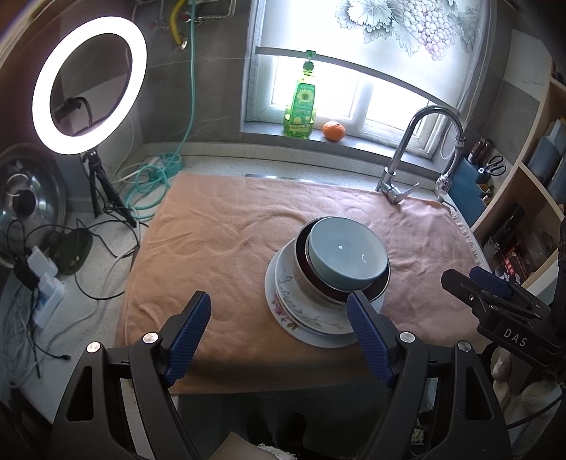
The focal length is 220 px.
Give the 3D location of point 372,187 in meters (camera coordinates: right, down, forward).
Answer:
(0.309, -0.158, 0.662)

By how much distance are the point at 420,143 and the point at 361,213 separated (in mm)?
606

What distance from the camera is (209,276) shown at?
35.2 centimetres

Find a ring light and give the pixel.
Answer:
(88, 85)

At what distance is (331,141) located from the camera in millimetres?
654

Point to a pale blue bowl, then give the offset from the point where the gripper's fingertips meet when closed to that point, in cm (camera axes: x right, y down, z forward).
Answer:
(345, 253), offset (9.2, -1.0, 16.1)

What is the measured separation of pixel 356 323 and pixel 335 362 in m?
0.251

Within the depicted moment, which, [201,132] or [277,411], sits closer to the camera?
[201,132]

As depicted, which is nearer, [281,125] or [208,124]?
[208,124]

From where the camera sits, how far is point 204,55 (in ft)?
1.372

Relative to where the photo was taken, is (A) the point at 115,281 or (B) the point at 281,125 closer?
(A) the point at 115,281

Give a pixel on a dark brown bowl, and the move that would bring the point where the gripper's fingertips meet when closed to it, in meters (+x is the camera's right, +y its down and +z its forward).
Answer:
(380,283), offset (0.138, 0.030, 0.136)

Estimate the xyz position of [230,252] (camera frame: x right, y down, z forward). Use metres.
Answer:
(-0.089, 0.030, 0.389)

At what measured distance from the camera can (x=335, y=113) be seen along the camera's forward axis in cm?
69.0

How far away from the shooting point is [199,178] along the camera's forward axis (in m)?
0.522

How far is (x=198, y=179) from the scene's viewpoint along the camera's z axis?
51.9 cm

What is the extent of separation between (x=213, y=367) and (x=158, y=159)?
545 millimetres

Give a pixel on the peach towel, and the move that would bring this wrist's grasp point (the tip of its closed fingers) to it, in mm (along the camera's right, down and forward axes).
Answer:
(219, 248), offset (-109, -11, 262)

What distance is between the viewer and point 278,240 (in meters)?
0.420

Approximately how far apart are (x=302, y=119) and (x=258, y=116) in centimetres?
19.3

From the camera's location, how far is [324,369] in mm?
290

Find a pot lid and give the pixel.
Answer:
(25, 202)
